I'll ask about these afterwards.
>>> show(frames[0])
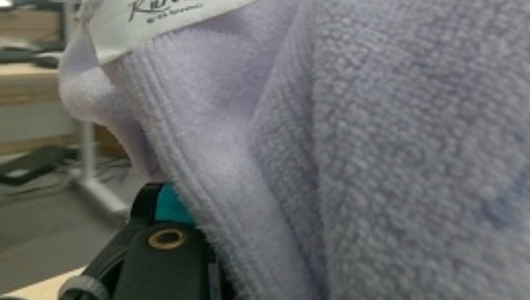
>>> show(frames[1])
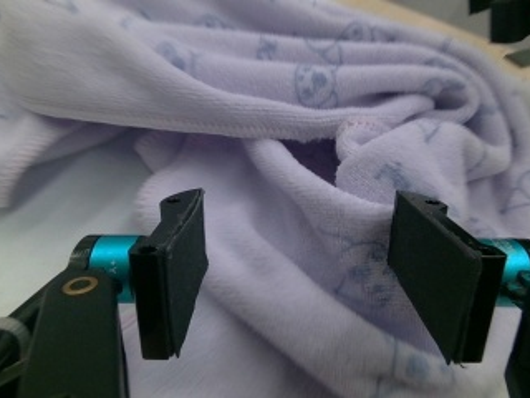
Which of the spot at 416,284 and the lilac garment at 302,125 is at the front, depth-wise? spot at 416,284
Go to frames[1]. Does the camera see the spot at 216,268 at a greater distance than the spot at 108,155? no
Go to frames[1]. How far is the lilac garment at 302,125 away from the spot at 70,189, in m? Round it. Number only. 0.1
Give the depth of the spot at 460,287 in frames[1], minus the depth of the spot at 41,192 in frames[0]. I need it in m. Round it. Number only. -2.0
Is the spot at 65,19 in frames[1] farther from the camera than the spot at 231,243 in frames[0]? yes
